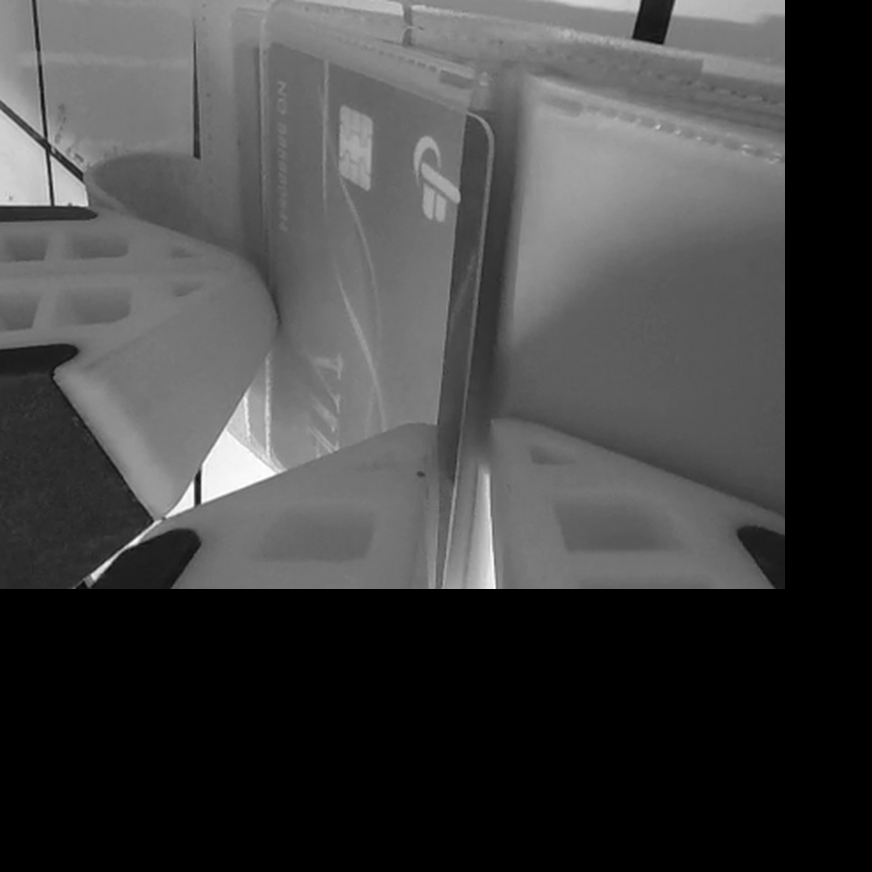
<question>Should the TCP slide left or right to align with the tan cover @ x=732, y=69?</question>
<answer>right</answer>
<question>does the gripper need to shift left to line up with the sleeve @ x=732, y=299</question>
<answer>no</answer>
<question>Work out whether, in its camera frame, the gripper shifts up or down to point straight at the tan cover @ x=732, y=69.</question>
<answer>up</answer>
